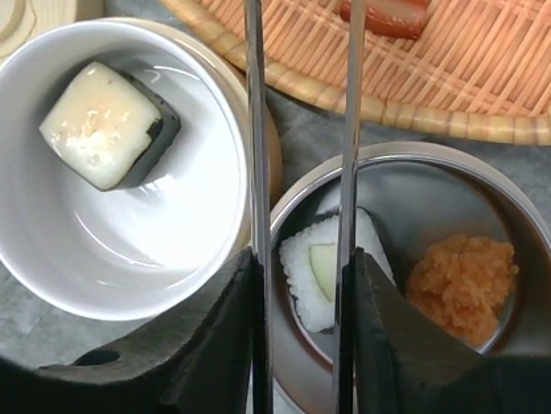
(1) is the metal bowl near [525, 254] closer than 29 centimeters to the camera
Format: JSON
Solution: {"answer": true}
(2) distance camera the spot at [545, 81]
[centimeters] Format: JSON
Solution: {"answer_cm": 17.9}
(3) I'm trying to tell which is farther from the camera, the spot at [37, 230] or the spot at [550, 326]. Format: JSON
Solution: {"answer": "spot at [37, 230]"}
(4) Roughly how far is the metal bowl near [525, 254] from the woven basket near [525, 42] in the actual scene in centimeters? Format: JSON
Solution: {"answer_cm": 8.0}
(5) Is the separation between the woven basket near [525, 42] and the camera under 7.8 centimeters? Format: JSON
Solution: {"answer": false}
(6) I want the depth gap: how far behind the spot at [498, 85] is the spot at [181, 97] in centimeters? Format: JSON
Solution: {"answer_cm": 3.8}
